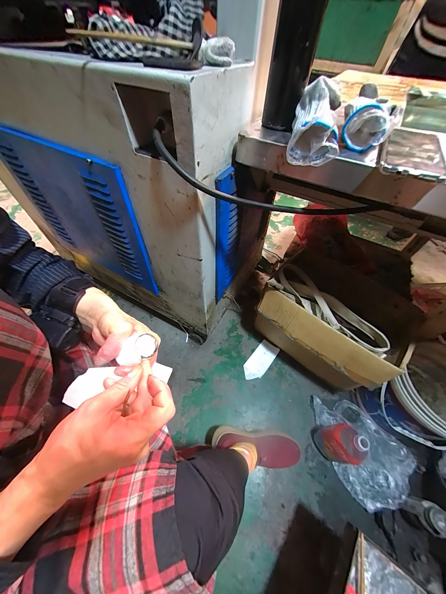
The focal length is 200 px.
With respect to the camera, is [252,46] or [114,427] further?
[252,46]

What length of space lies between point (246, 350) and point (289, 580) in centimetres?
61.6

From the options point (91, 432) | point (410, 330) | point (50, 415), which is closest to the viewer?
point (91, 432)

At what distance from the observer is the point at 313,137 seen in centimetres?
28.0

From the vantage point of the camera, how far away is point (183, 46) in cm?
28.3

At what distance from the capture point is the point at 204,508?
21.6cm

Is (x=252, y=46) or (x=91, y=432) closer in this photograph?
(x=91, y=432)

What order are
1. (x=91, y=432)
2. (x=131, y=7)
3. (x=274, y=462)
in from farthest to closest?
(x=274, y=462), (x=131, y=7), (x=91, y=432)

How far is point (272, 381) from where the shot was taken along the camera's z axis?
2.643ft

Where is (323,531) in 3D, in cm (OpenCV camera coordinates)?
(28.7, 67.1, 58.1)

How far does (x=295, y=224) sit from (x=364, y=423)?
34.04 inches

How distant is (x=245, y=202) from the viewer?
0.354m

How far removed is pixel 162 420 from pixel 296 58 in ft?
1.718

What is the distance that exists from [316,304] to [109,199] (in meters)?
0.628

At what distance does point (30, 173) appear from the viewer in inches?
21.95

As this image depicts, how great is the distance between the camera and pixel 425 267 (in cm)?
127.5

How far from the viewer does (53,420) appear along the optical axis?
0.248 m

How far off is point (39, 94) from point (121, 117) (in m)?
0.187

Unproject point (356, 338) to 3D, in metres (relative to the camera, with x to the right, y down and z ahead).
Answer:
(0.363, 0.114, 0.552)

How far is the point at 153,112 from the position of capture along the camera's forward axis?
1.089ft

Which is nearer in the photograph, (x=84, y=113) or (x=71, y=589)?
(x=71, y=589)

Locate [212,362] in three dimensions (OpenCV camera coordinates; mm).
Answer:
(-45, 270, 842)

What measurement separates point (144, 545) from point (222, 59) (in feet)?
1.876
